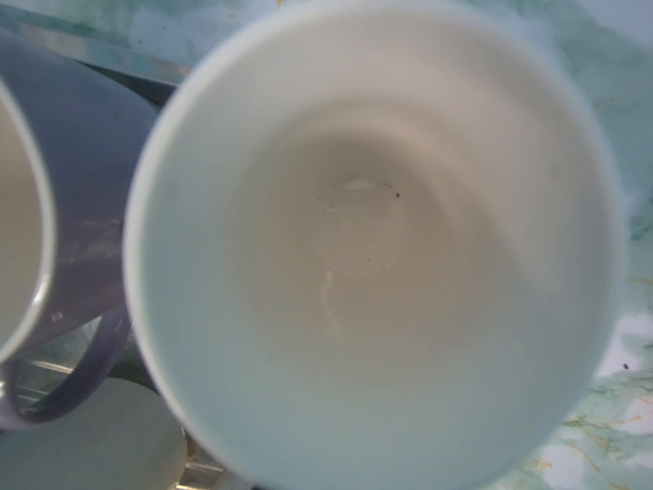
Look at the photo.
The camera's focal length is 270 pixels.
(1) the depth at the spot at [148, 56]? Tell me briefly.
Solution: Looks like 136 mm.
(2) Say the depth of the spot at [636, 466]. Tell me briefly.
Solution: Roughly 153 mm.
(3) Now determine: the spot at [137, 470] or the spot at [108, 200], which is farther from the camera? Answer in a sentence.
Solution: That would be the spot at [137, 470].
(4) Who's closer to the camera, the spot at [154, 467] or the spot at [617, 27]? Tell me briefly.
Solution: The spot at [617, 27].
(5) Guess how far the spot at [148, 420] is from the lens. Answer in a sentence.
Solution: It's 158 mm away.
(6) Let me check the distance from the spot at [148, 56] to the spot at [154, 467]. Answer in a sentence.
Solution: I get 192 mm.
